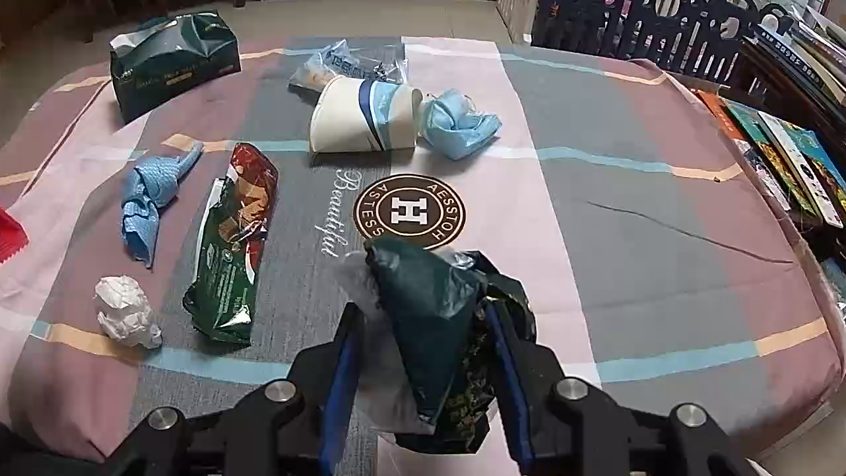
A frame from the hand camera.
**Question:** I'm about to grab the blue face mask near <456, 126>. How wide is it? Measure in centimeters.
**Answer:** Looks like 6.4 centimeters.

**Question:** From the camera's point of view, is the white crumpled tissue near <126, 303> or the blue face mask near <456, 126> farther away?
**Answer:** The blue face mask is more distant.

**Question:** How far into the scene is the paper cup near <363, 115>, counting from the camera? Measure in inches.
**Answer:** I'd say 12.6 inches.

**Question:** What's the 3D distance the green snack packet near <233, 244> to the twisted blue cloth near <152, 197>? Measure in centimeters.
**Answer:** Roughly 9.7 centimeters in a straight line.

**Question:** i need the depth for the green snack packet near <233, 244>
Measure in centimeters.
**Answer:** Maybe 24.2 centimeters.

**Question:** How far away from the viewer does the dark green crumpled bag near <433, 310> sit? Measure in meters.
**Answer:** Looks like 0.093 meters.

